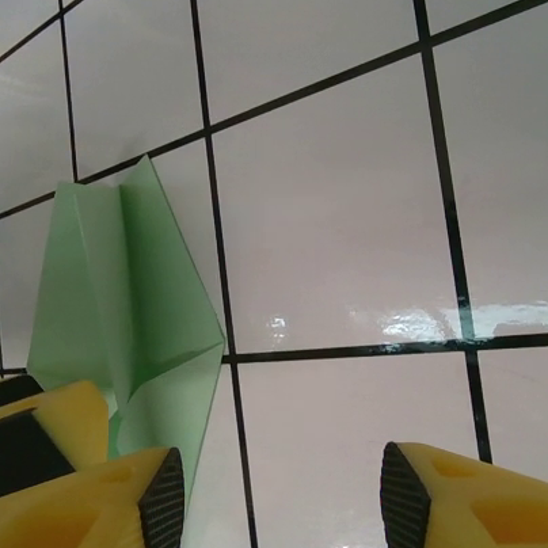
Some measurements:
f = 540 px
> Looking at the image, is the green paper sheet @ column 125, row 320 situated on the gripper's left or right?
Left, no doubt.
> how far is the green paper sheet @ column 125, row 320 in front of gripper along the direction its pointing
About 15.5 centimetres, forward only.
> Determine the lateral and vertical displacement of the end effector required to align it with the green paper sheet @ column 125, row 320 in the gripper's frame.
The gripper should go 7.3 centimetres left and 6.3 centimetres down.
